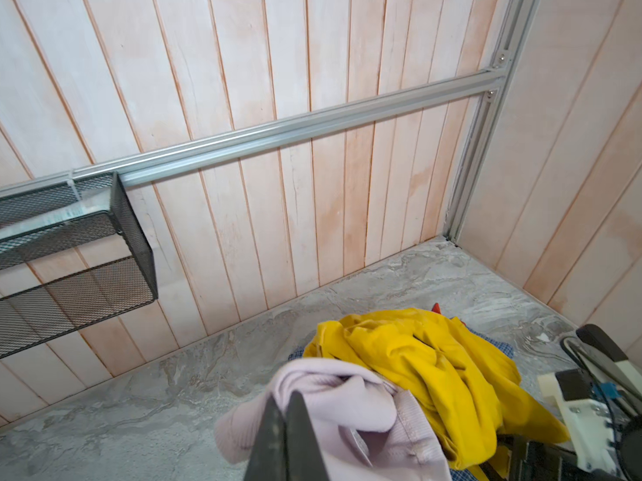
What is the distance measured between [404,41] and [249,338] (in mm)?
601

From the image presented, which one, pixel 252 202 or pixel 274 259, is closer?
pixel 252 202

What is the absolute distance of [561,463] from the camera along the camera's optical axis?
0.32m

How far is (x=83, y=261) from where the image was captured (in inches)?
16.80

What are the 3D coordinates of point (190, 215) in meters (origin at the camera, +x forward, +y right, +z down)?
(0.487, -0.231, -0.041)

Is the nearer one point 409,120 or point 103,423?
point 103,423

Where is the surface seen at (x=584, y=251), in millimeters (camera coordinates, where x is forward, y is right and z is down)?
(653, 517, 20)

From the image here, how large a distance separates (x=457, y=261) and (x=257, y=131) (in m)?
0.59

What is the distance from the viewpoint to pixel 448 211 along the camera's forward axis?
0.86 m

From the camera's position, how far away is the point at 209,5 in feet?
1.19

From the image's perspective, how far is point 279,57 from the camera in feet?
1.44

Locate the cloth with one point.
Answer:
(350, 408)

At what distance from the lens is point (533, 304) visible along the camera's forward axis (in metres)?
0.68

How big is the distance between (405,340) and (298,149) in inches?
14.21

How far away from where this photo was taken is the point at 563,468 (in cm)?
31.5

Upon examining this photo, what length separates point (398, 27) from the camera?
1.686 feet

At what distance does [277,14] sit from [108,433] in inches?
26.91
